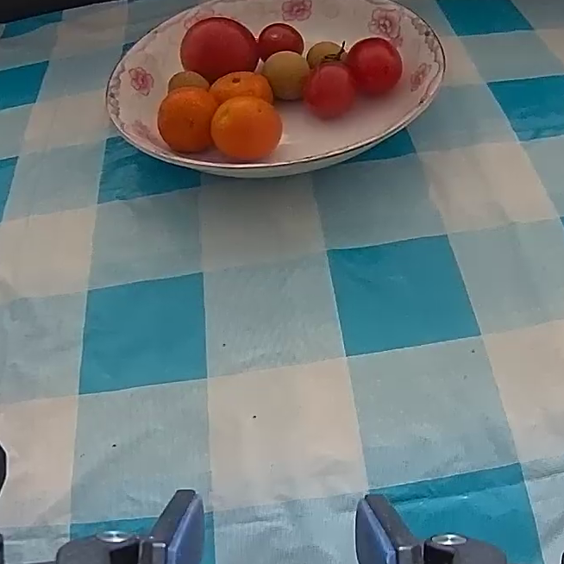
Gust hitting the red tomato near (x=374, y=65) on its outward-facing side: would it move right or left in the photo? Left
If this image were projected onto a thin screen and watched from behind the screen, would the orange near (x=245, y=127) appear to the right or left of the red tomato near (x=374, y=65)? Right
